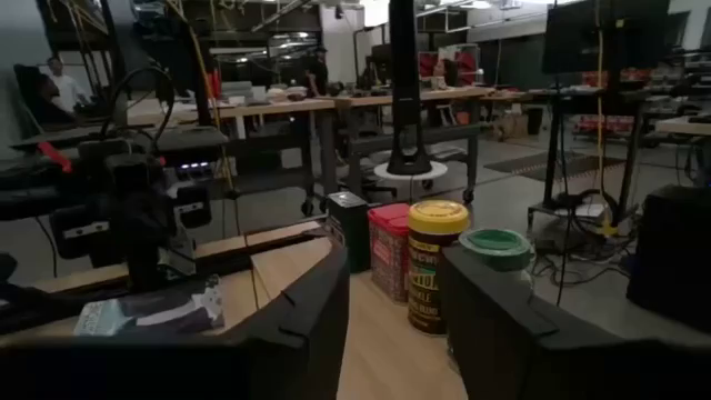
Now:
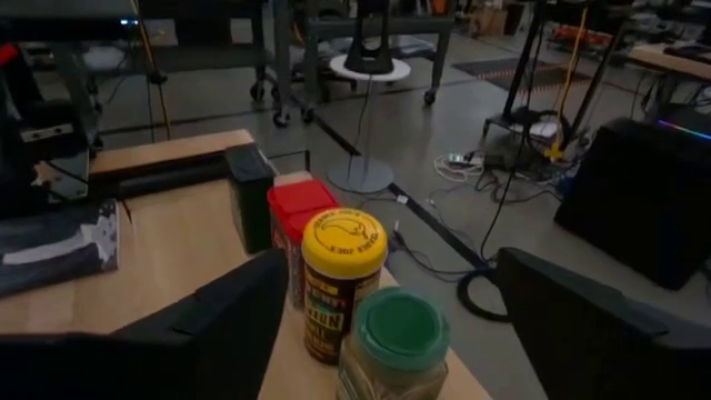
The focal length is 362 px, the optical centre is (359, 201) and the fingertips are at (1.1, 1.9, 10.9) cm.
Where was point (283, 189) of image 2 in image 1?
[380, 208]
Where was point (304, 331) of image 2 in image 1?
[410, 308]
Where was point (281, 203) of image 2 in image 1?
[381, 215]
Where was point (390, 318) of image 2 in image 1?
[484, 237]
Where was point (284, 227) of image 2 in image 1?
[385, 228]
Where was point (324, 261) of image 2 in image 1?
[427, 222]
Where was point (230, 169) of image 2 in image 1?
[336, 204]
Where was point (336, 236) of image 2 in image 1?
[432, 209]
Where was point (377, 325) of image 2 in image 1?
[474, 241]
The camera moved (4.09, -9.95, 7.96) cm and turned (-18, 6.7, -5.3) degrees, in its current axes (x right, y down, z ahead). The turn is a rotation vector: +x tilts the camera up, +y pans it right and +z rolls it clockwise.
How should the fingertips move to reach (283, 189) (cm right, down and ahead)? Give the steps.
In image 1: (380, 208)
Lens distortion: small
With the camera's turn undone = (380, 208) rotated by (18, -6.7, 5.3) degrees = (342, 91)
Parallax in y = 91 - 189 = -98 px
Pixels from centre = 91 - 201 = -110 px
Depth = (focal length * move down - pixels from centre * move ahead) / parallax = (362 * (-9.95) - (-110) * 7.96) / (-98) = (-3601.9 - (-875.6)) / (-98) = -2726.3 / (-98) = 27.8 cm
Right of the camera = (x - centre x) * depth / focal length = (283 - 359) * 27.8 / 362 = -5.8 cm
Down from the camera = (y - centre y) * depth / focal length = (189 - 201) * 27.8 / 362 = -0.9 cm
Offset = (right, down, depth) - fingertips = (-5.8, -0.9, 27.8) - (1.1, 1.9, 10.9) = (-6.9, -2.8, 16.9) cm
Between the fingers? no
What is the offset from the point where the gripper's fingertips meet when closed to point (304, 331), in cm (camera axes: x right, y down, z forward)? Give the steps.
In image 1: (410, 308)
Lens distortion: small
With the camera's turn undone = (410, 308) rotated by (18, -6.7, 5.3) degrees = (361, 193)
Parallax in y = 193 - 331 = -138 px
Pixels from centre = 193 - 201 = -8 px
Depth = (focal length * move down - pixels from centre * move ahead) / parallax = (362 * (-9.95) - (-8) * 7.96) / (-138) = (-3601.9 - (-63.68)) / (-138) = -3538.22 / (-138) = 25.6 cm
Right of the camera = (x - centre x) * depth / focal length = (304 - 359) * 25.6 / 362 = -3.9 cm
Down from the camera = (y - centre y) * depth / focal length = (331 - 201) * 25.6 / 362 = 9.2 cm
Offset = (right, down, depth) - fingertips = (-3.9, 9.2, 25.6) - (1.1, 1.9, 10.9) = (-5.0, 7.3, 14.7) cm
Between the fingers? no
